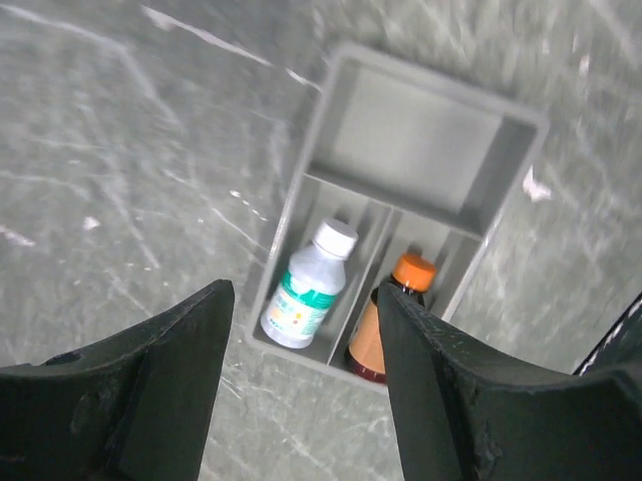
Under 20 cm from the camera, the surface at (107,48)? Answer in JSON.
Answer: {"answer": false}
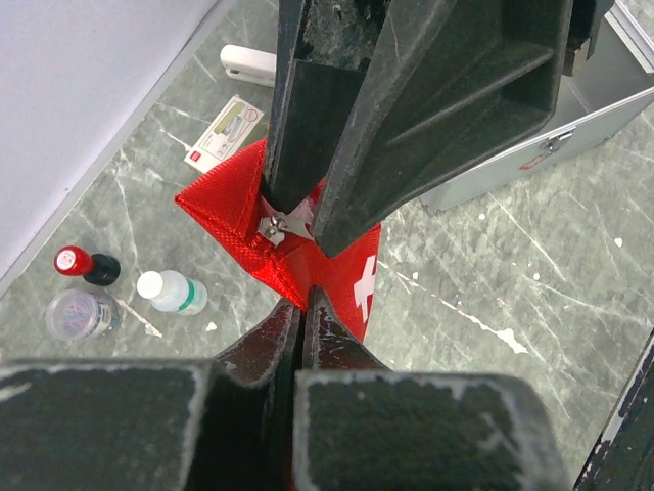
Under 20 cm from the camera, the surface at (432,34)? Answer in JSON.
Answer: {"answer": true}
